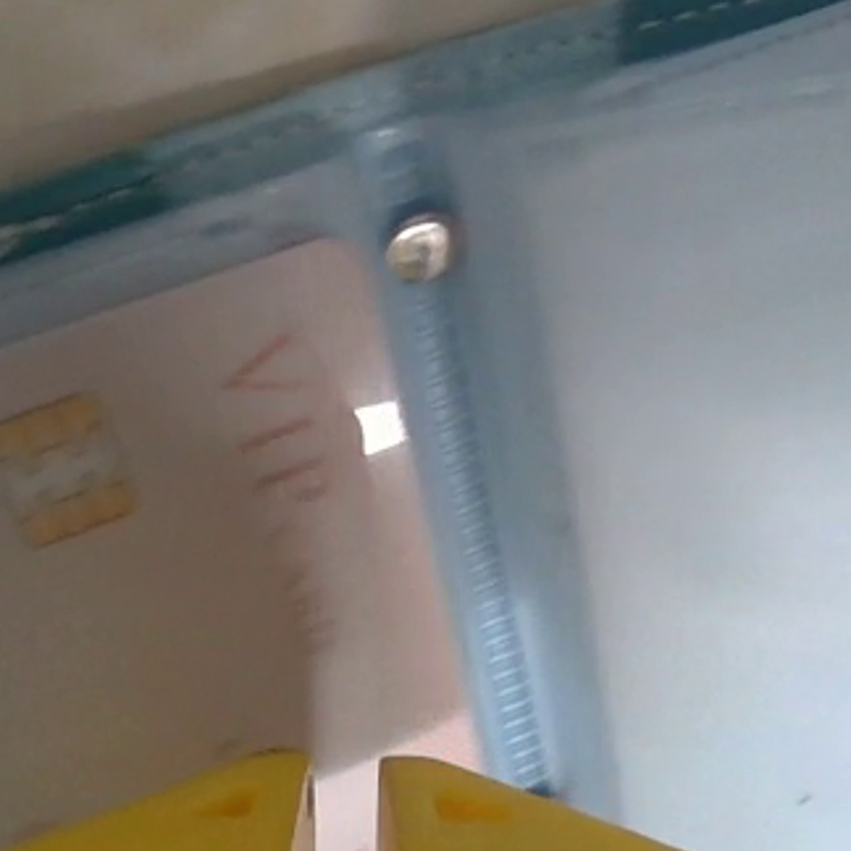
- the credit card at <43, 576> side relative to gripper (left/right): left
